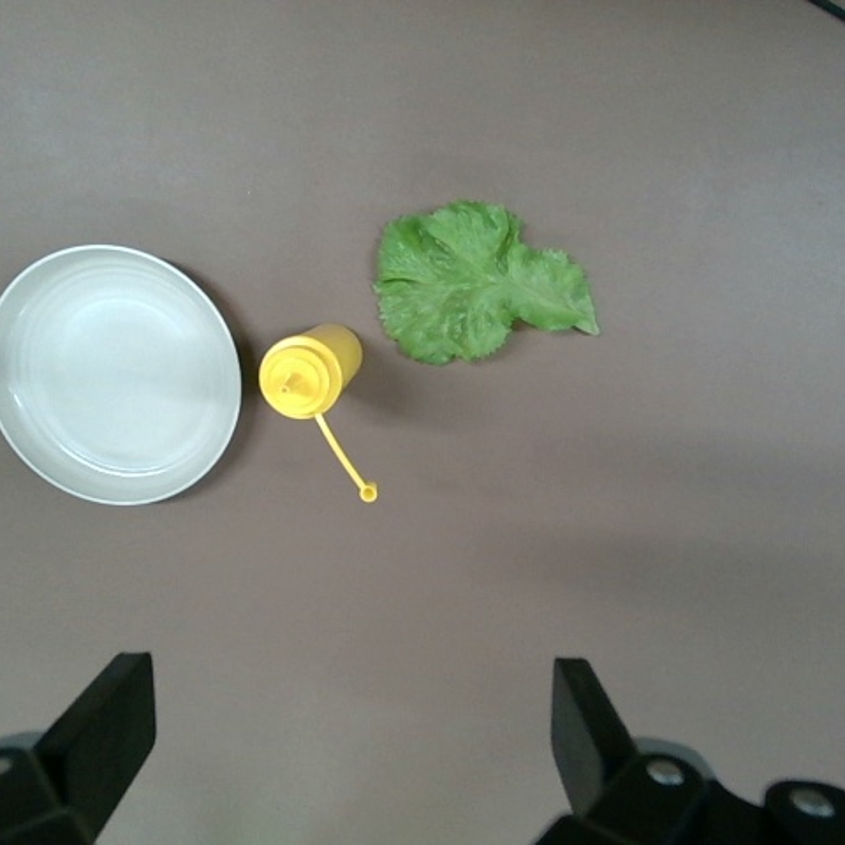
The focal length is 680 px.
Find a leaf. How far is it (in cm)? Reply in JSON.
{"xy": [460, 277], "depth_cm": 49.6}
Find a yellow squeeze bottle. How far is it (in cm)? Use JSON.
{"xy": [307, 368], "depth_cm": 37.6}
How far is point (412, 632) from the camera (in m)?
0.58
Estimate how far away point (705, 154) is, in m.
0.48
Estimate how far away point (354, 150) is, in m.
0.49
